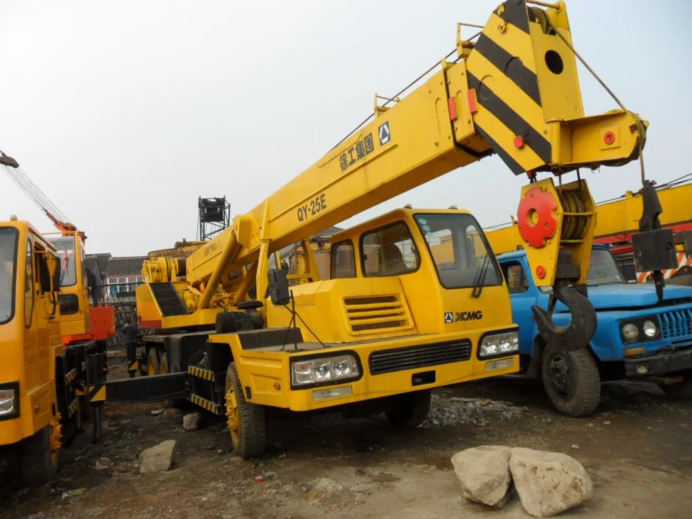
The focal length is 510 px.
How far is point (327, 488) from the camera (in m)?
3.830
